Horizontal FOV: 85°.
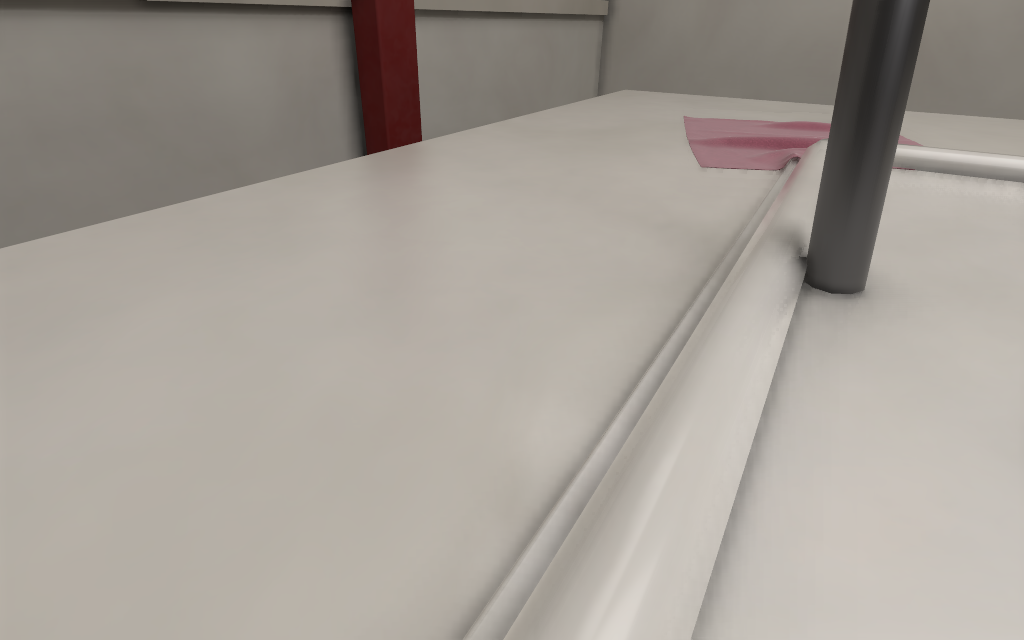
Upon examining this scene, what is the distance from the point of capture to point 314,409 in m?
0.224

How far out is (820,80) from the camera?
1.634 meters

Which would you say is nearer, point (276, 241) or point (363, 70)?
point (276, 241)

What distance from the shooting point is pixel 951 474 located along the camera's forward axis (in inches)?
7.21

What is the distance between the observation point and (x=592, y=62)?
6.156 ft

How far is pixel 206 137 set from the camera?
0.816 m

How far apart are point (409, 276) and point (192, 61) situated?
0.662 metres

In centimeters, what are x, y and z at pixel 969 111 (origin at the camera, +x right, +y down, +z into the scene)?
(121.9, -55.6, 149.5)

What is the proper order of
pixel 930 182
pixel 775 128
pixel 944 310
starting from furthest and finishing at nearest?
pixel 775 128
pixel 930 182
pixel 944 310

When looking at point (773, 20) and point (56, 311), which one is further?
point (773, 20)

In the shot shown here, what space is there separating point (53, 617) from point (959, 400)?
0.306 metres

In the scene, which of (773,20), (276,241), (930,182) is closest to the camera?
(276,241)

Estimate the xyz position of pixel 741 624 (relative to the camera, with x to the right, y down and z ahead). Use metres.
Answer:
(0.056, 0.074, 0.136)

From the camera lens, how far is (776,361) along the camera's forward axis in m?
0.224

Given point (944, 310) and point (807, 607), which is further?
point (944, 310)

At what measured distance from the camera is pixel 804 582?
0.482 ft

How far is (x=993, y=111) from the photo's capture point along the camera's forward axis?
1.471 metres

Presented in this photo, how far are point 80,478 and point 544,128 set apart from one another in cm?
71.9

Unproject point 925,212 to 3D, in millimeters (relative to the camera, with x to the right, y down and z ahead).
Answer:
(323, -84, 438)

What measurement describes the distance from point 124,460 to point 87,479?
1.1 centimetres

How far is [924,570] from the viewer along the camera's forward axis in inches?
5.93

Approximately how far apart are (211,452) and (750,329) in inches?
8.26

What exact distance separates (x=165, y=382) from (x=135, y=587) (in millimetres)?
107
